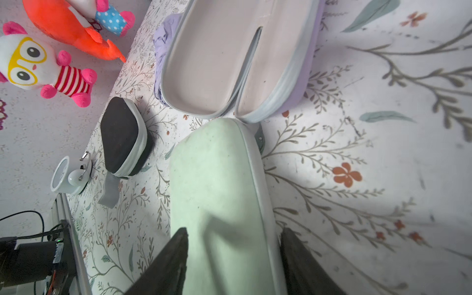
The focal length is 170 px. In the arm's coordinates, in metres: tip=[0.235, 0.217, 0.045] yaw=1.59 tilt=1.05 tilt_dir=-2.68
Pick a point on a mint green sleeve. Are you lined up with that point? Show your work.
Mint green sleeve: pixel (219, 192)
Where the gripper would land, going straight down: (235, 238)
Error right in the picture ≈ -0.002 m
Error up in the picture ≈ 0.023 m
Picture right, in the arm's axes = (cos(yaw), sin(yaw)) = (cos(1.59), sin(1.59)) = (-0.019, 1.000)
Picture up, in the arm's axes = (-sin(yaw), cos(yaw)) = (-1.000, -0.019)
Move = error right * picture right + error up * picture up = -0.002 * (-0.019, 1.000) + 0.023 * (-1.000, -0.019) = (-0.023, -0.002) m
Goal = tip + move = (0.235, 0.217) + (-0.023, -0.002) = (0.212, 0.215) m
Length of the move = sqrt((-0.023)^2 + (-0.002)^2) = 0.023 m
Lined up (within 0.02 m)? 0.023 >= 0.02, so no
